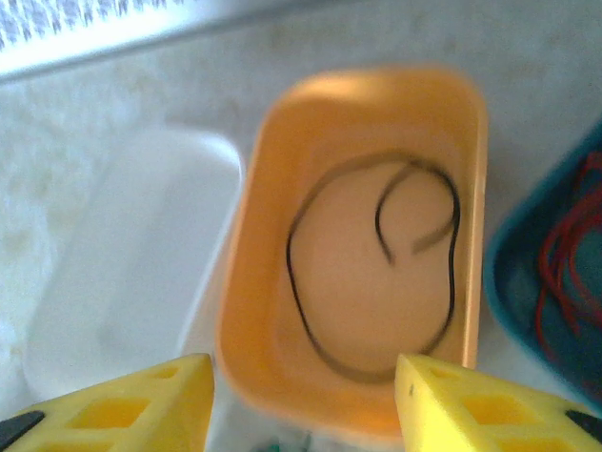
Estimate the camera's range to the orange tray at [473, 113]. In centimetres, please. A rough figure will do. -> roughly 24 cm
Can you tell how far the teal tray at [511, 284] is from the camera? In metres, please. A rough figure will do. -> roughly 0.25 m
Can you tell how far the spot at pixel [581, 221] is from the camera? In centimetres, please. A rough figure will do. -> roughly 25 cm
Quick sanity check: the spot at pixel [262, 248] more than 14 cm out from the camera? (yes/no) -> yes
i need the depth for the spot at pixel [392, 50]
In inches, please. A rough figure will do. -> roughly 14 in
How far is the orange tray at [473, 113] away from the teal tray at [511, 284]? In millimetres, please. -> roughly 119 mm
